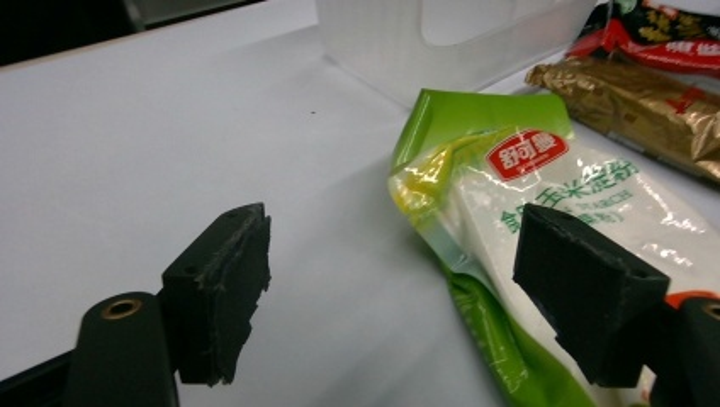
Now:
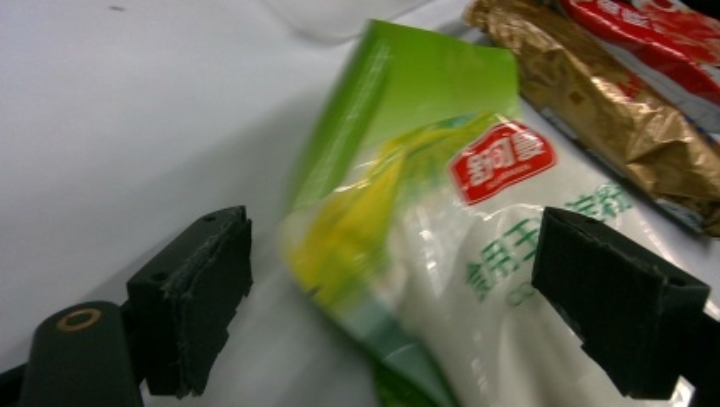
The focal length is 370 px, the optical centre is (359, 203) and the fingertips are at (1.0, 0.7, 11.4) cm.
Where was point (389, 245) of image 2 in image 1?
[451, 198]
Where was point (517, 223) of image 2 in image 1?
[542, 191]
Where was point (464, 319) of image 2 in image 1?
[499, 246]
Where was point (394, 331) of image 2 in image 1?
[458, 251]
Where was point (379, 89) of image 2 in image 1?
[428, 118]
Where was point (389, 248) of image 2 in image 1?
[451, 200]
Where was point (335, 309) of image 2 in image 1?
[419, 230]
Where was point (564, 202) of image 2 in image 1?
[579, 176]
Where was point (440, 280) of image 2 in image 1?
[482, 223]
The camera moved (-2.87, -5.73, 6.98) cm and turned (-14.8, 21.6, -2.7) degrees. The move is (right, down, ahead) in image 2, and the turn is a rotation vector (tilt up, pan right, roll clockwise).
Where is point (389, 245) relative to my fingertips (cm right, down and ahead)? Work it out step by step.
Match in image 1: (451, 198)
Lens distortion: small
With the camera's turn undone = (451, 198) rotated by (14.8, -21.6, 2.7) degrees = (312, 101)
Parallax in y = 101 - 245 = -144 px
Pixels from centre = 101 - 203 = -102 px
Depth = (focal length * move down - pixels from centre * move ahead) / parallax = (370 * (-5.73) - (-102) * 6.98) / (-144) = (-2120.1 - (-711.96)) / (-144) = -1408.14 / (-144) = 9.8 cm
Right of the camera = (x - centre x) * depth / focal length = (389 - 359) * 9.8 / 370 = 0.8 cm
Down from the camera = (y - centre y) * depth / focal length = (245 - 203) * 9.8 / 370 = 1.1 cm
From the fingertips = (right, down, depth) - fingertips = (0.8, 1.1, 9.8) - (1.0, 0.7, 11.4) = (-0.2, 0.4, -1.6) cm
Between the fingers? yes
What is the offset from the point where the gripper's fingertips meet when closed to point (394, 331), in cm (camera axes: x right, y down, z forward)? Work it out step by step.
Match in image 1: (458, 251)
Lens distortion: small
With the camera's turn undone = (458, 251) rotated by (14.8, -21.6, 2.7) degrees = (315, 155)
Parallax in y = 155 - 331 = -176 px
Pixels from centre = 155 - 203 = -48 px
Depth = (focal length * move down - pixels from centre * move ahead) / parallax = (370 * (-5.73) - (-48) * 6.98) / (-176) = (-2120.1 - (-335.04)) / (-176) = -1785.06 / (-176) = 10.1 cm
Right of the camera = (x - centre x) * depth / focal length = (394 - 359) * 10.1 / 370 = 1.0 cm
Down from the camera = (y - centre y) * depth / focal length = (331 - 203) * 10.1 / 370 = 3.5 cm
From the fingertips = (right, down, depth) - fingertips = (1.0, 3.5, 10.1) - (1.0, 0.7, 11.4) = (0.0, 2.8, -1.3) cm
Between the fingers? no
